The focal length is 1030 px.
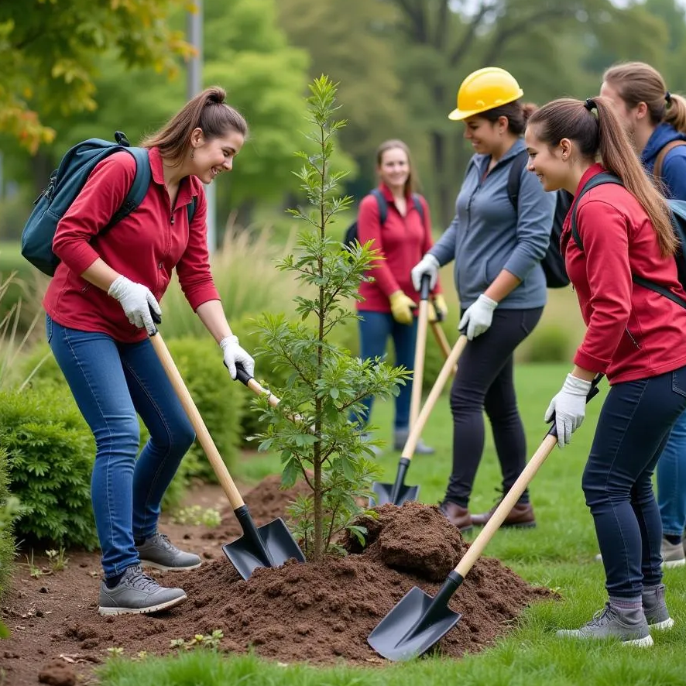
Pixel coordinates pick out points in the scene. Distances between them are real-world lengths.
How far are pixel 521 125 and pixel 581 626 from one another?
9.08ft

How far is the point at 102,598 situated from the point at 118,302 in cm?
125

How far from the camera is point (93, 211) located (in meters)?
4.18

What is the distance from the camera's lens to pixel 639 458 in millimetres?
3913

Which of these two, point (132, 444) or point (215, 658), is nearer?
point (215, 658)

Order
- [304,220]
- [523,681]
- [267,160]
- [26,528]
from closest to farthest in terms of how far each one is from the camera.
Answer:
[523,681]
[304,220]
[26,528]
[267,160]

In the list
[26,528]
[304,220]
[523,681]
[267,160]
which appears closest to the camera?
[523,681]

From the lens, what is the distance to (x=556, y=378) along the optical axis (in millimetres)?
15803

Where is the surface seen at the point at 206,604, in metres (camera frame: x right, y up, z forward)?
(-0.57, -1.10, 4.35)

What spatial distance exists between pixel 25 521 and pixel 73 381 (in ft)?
4.00

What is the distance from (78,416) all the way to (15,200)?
176ft

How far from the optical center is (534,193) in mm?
5564

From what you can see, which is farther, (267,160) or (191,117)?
(267,160)

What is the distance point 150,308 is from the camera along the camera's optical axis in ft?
14.2

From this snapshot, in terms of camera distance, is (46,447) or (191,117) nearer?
(191,117)

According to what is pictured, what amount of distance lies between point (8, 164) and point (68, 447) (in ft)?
88.0

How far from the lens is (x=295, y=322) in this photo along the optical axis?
4.41m

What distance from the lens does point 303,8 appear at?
41.0 meters

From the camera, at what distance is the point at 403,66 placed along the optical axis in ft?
152

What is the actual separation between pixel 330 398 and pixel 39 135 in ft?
20.3

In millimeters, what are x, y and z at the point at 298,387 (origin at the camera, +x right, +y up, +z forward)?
(-184, -184, 4259)

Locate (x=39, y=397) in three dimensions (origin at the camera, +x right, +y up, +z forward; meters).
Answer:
(-1.66, -0.30, 5.66)

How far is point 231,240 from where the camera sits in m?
11.1
